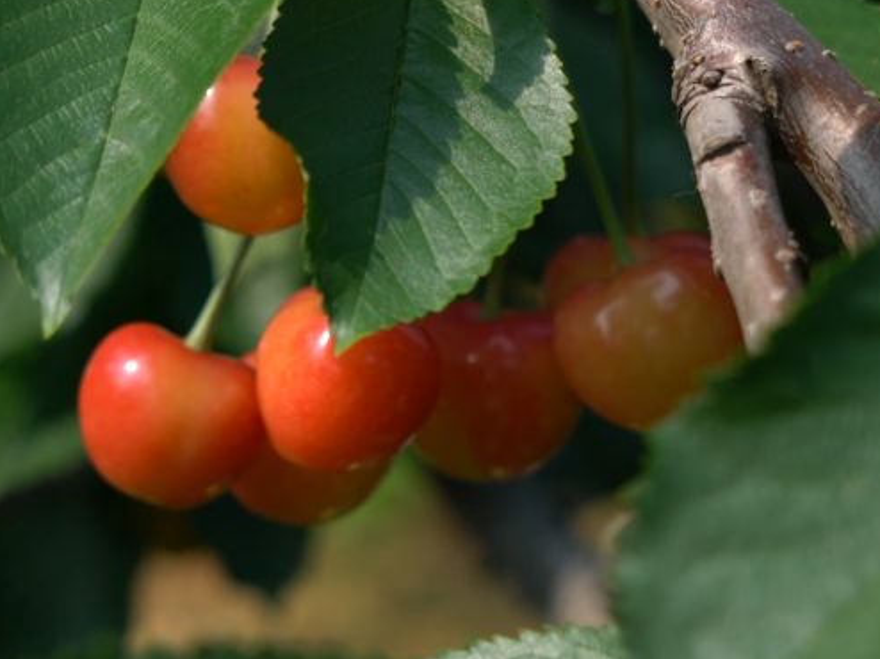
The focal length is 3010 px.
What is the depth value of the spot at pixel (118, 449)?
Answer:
0.372 meters.
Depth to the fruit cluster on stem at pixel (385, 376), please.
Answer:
0.354 meters.
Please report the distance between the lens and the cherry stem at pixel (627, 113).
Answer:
0.386 meters.
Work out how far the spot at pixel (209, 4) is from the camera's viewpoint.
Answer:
0.327 meters.
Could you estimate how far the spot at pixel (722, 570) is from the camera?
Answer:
0.253 meters.
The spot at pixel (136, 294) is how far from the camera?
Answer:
0.528 meters.
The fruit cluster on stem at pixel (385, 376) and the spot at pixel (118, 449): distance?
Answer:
0.039 meters.
